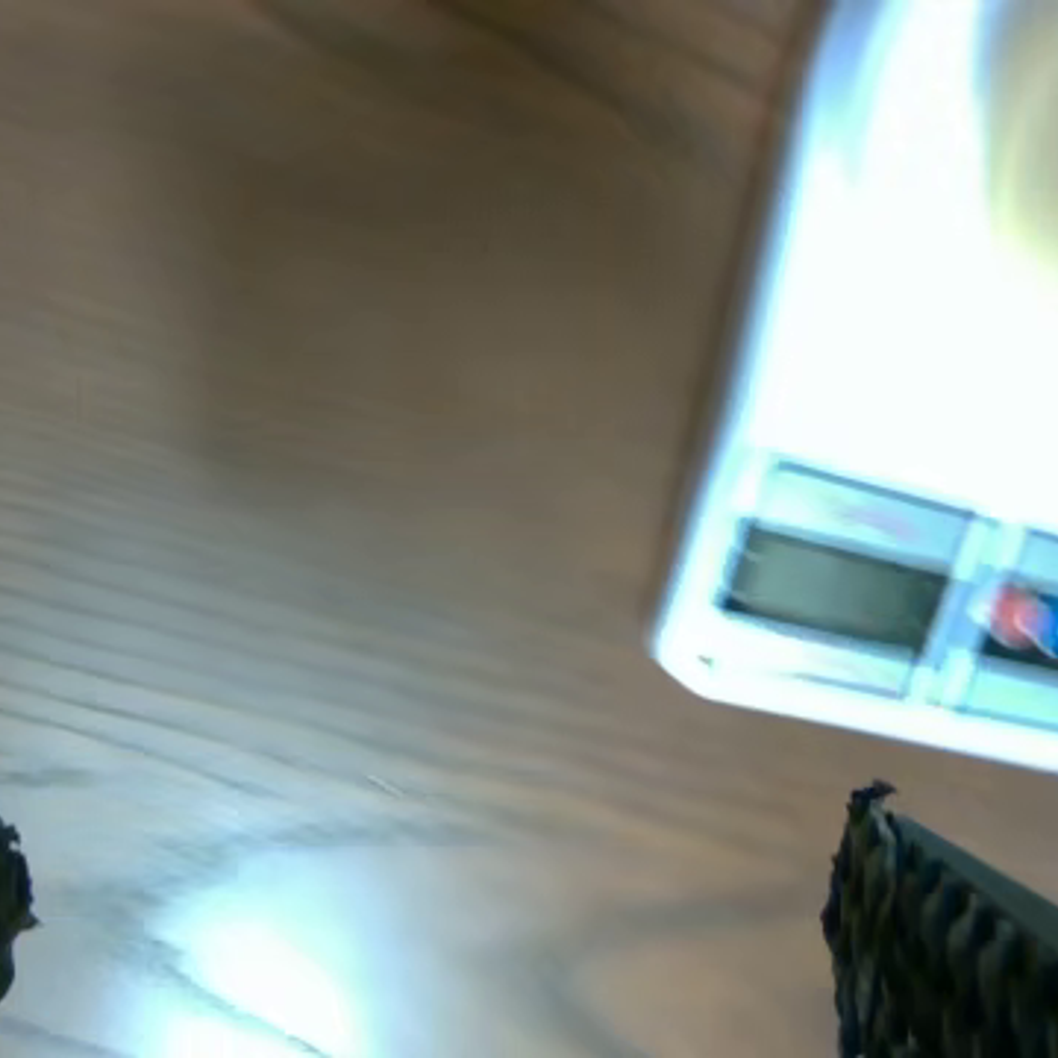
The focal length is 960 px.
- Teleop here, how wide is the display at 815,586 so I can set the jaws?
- 2.1 cm
